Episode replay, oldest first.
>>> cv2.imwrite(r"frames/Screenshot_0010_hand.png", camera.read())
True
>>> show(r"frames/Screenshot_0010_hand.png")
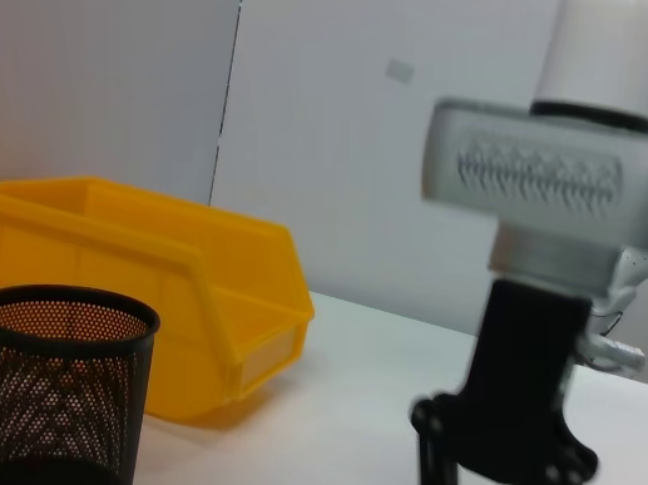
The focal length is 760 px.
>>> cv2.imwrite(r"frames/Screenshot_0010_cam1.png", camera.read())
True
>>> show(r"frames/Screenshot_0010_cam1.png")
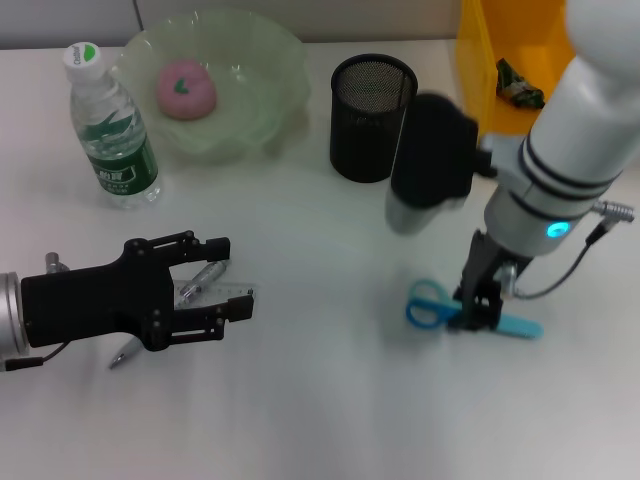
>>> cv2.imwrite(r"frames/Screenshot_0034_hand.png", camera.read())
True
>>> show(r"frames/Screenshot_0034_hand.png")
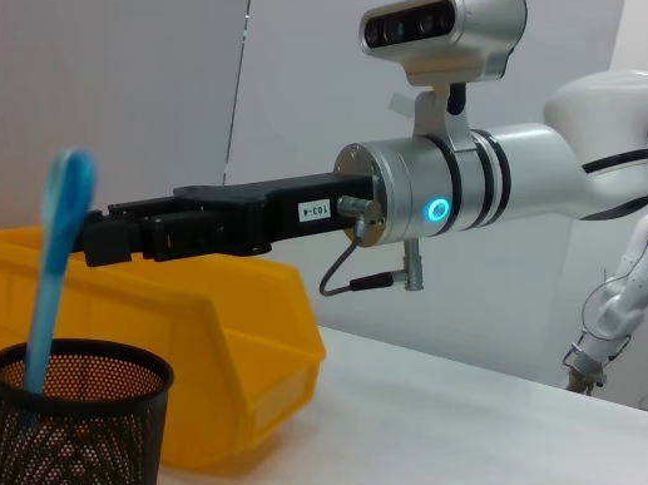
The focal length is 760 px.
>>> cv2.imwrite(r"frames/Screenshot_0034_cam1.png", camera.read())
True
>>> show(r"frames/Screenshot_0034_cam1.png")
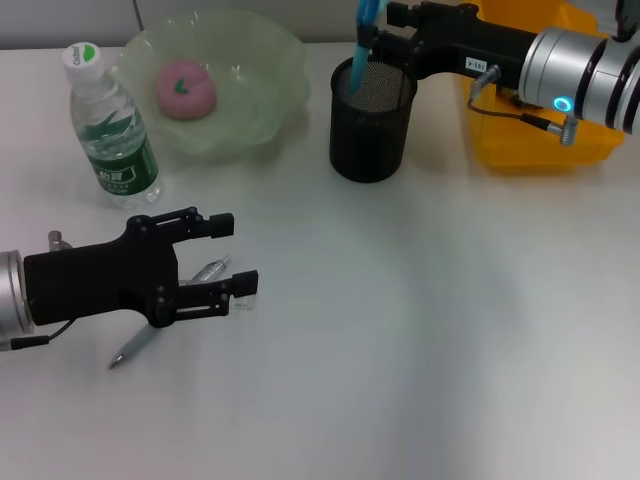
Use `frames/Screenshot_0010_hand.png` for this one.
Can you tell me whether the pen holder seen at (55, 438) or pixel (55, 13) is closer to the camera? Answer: pen holder seen at (55, 438)
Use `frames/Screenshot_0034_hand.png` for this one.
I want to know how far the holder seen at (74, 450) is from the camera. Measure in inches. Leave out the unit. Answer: 12.6
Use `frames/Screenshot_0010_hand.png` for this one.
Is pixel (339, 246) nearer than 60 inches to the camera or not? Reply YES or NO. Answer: YES
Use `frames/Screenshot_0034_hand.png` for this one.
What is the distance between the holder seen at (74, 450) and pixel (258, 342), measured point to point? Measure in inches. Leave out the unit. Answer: 10.5
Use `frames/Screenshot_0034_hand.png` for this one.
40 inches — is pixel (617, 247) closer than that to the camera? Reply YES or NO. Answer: NO
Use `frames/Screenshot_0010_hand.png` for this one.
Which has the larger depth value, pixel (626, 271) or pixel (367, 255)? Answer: pixel (626, 271)
